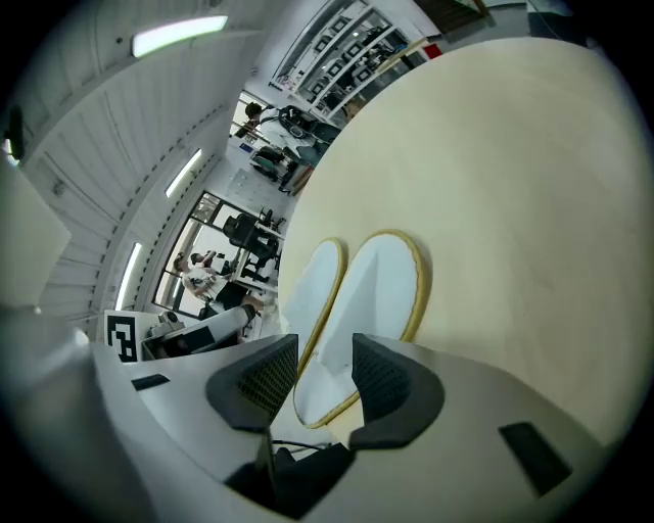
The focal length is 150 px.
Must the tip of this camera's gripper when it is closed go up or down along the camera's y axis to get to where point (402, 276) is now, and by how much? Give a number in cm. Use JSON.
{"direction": "up", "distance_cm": 3.6}

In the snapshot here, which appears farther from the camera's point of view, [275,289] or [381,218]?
[275,289]

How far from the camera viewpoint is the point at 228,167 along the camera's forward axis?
413.6 cm

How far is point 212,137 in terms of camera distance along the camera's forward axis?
2863 millimetres

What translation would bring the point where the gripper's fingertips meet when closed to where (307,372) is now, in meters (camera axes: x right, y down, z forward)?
(-0.015, 0.102, 0.075)

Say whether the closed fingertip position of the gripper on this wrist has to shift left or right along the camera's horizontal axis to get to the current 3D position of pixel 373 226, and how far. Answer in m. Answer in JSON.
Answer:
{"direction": "right", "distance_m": 0.080}

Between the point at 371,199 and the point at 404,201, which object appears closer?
the point at 404,201

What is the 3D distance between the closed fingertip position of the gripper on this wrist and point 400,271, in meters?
0.10

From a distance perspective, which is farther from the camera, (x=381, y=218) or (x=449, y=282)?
(x=381, y=218)

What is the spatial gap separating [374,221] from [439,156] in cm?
13.0

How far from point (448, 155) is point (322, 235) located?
0.26 m

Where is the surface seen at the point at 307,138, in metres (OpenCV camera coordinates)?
(-0.188, -1.425, 1.552)

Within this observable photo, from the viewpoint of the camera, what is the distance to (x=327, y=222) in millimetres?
337

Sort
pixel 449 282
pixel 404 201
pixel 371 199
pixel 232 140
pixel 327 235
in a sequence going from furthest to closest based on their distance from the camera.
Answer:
pixel 232 140, pixel 327 235, pixel 371 199, pixel 404 201, pixel 449 282

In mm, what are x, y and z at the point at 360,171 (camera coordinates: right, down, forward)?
(82, -194, 309)

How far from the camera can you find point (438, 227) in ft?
0.44

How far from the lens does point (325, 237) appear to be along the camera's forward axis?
1.048 feet

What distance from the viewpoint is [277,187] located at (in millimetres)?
4915

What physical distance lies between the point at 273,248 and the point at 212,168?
163.64 inches

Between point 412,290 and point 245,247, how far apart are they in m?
2.31

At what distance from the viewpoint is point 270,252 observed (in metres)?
2.29

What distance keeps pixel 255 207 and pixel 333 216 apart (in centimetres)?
474.0

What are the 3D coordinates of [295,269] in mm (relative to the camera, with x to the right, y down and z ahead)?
(-68, 27, 384)

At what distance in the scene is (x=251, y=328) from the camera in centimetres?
310.3

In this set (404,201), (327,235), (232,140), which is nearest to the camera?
(404,201)

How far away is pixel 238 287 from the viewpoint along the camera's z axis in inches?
87.51

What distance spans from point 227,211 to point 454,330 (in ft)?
17.65
